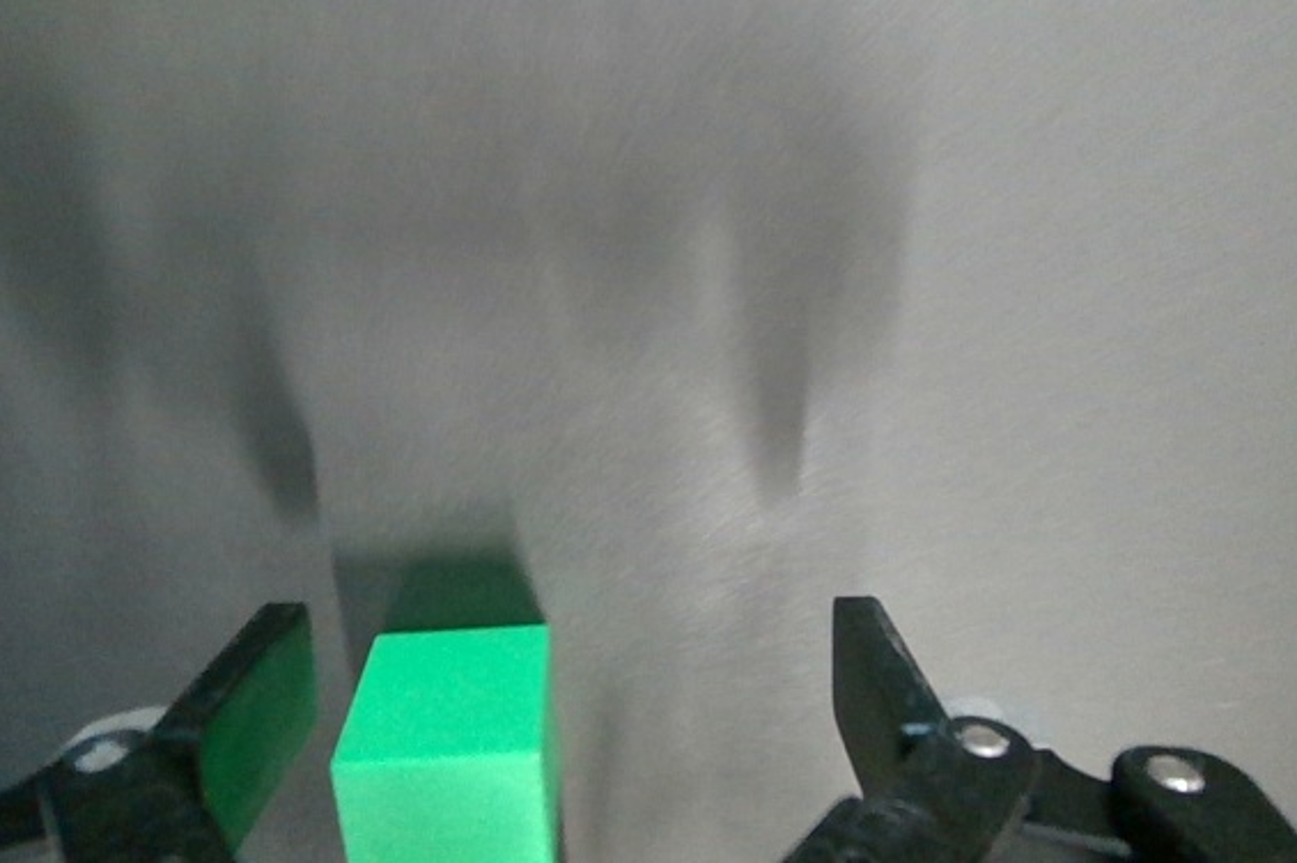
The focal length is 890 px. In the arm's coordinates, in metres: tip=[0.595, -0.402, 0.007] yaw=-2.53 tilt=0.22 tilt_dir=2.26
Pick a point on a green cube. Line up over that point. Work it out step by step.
Green cube: pixel (444, 758)
Spot straight below the gripper: (578, 618)
Error right in the image ~ -0.020 m
Error up in the image ~ 0.002 m
Image right, in the arm's axes = (cos(yaw), sin(yaw)) = (cos(-2.53), sin(-2.53)) = (-0.819, -0.574)
Image up, in the arm's axes = (-sin(yaw), cos(yaw)) = (0.574, -0.819)
Move = error right * image right + error up * image up = -0.020 * (-0.819, -0.574) + 0.002 * (0.574, -0.819) = (0.018, 0.010) m
New position = tip + move = (0.595, -0.402) + (0.018, 0.010) = (0.613, -0.392) m
Length of the move = sqrt(0.018**2 + 0.010**2) = 0.021 m
Lined up to begin with (within 0.02 m)? 0.021 >= 0.02, so no
